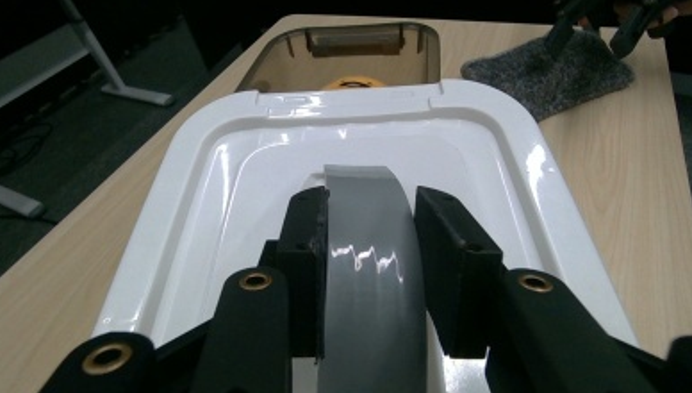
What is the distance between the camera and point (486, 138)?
0.171 m

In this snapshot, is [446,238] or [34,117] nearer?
[446,238]

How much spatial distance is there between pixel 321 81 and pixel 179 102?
66.53 inches

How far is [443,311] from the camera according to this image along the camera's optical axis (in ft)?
0.262

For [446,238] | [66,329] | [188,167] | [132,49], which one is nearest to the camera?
[446,238]

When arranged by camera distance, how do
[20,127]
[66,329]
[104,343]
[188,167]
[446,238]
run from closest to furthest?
[104,343] < [446,238] < [188,167] < [66,329] < [20,127]

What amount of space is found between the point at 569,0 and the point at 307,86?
29.4 cm

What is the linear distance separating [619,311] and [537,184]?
0.173 feet

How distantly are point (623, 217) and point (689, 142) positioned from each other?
1279mm

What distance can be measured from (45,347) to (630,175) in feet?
1.820

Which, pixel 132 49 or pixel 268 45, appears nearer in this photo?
pixel 268 45

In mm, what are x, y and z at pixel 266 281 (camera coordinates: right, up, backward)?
(-14, -15, -69)

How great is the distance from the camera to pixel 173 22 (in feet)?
8.469

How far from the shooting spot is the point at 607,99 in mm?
450

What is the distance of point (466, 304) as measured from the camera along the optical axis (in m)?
0.074

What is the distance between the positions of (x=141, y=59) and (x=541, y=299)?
2.675m

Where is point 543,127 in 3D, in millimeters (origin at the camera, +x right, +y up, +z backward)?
(219, 76, -433)

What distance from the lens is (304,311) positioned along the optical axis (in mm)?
73

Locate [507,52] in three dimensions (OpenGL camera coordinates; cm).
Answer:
(20.9, 18.7, -50.4)

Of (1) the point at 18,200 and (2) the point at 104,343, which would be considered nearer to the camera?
(2) the point at 104,343

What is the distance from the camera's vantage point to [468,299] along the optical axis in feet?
0.242

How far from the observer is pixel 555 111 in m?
0.440

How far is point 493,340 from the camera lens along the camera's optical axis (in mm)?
72
